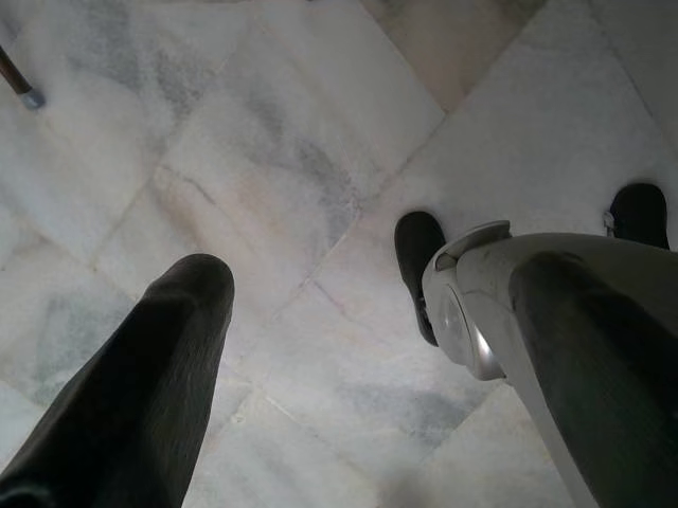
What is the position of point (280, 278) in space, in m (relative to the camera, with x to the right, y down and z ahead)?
(-0.087, 0.035, 0.596)

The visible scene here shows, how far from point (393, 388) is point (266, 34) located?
50.3cm

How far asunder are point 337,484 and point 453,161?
489 mm

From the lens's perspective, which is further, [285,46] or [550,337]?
[285,46]

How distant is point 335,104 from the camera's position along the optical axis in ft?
1.82

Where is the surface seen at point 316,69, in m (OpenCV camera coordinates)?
(-0.034, -0.235, 0.551)

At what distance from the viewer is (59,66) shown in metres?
0.57

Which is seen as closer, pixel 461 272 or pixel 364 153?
pixel 461 272

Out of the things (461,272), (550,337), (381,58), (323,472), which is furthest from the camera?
(323,472)

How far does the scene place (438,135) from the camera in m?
0.55

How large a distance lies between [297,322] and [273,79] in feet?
1.07

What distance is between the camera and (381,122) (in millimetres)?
556

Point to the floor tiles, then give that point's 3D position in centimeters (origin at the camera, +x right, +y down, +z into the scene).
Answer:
(265, 191), at (-10.4, -8.3, 57.9)

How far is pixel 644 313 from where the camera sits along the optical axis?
7.2 cm

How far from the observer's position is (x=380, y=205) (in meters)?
0.57

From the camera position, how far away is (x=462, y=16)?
1.736ft

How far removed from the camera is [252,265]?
0.59 metres

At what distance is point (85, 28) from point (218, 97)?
0.642 feet
